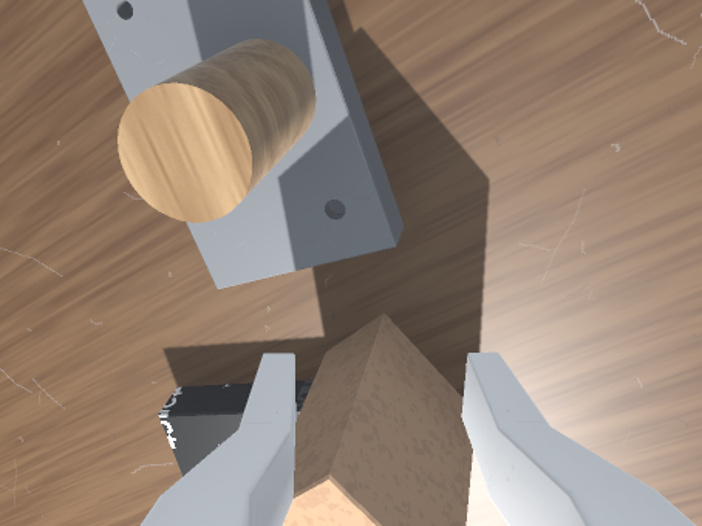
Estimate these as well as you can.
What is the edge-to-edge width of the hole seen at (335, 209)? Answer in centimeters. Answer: approx. 0.7 cm
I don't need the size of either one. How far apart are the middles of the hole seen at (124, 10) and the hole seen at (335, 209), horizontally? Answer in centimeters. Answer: approx. 8.6 cm
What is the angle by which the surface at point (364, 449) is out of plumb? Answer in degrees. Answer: approx. 0 degrees
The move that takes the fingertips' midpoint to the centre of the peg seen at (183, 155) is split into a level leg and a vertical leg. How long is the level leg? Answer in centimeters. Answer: approx. 5.8 cm
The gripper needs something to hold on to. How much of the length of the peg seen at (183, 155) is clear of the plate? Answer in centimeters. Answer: approx. 5.7 cm
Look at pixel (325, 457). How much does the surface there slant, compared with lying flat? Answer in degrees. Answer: approx. 90 degrees
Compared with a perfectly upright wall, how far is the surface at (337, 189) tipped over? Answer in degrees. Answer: approx. 90 degrees
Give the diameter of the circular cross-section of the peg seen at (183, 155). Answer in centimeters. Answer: approx. 3.3 cm
